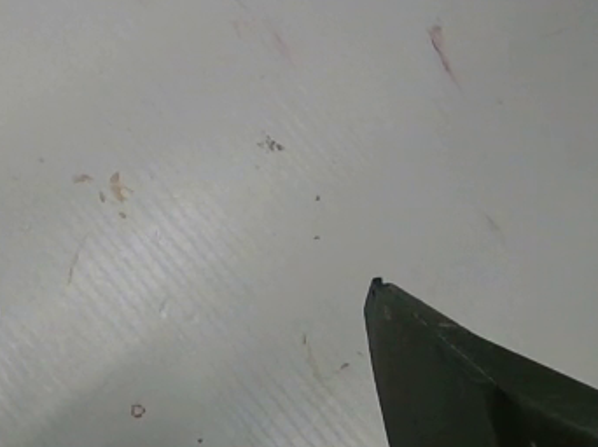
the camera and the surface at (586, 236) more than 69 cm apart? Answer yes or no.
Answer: No.
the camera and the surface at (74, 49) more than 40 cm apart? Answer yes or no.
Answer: No.
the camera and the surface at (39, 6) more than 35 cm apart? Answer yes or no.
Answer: No.
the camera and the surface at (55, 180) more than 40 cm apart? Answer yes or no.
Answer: No.
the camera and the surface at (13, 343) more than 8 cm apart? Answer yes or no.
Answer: Yes.
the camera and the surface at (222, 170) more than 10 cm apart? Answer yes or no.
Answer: Yes.
